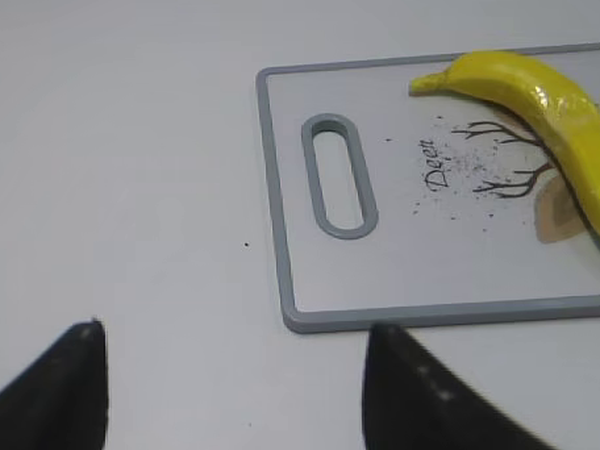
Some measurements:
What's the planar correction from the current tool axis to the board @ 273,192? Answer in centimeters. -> right 2.9 cm / down 7.4 cm
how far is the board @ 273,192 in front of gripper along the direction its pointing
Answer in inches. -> 12.0 in
